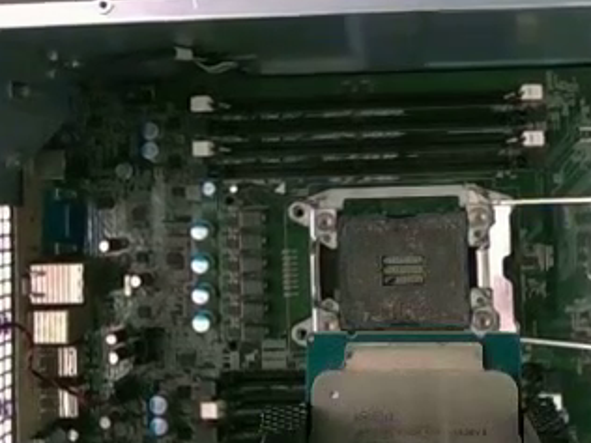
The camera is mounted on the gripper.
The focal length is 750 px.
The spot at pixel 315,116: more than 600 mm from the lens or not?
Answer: No.
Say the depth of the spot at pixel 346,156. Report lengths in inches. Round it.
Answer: 13 in.
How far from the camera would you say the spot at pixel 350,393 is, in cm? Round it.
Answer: 16 cm.
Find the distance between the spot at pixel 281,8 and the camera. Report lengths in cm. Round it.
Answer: 19 cm.
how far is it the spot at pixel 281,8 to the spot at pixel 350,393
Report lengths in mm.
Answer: 100 mm.
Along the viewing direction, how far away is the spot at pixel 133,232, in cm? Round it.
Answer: 36 cm.
